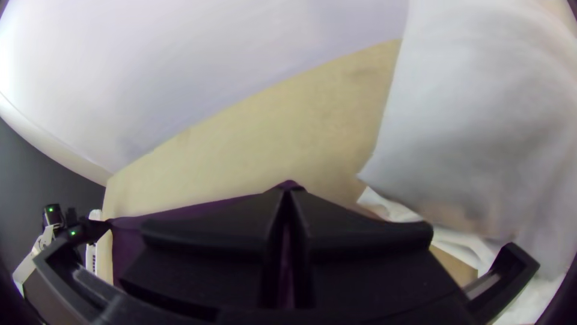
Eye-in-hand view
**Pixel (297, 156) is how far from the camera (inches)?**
8.1 in

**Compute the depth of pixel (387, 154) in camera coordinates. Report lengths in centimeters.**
9.1 cm

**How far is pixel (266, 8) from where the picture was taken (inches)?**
11.3 in

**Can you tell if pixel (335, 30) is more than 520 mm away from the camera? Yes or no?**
no

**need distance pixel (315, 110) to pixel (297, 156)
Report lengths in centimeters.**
5.5 cm

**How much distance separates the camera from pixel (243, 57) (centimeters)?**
36.6 cm

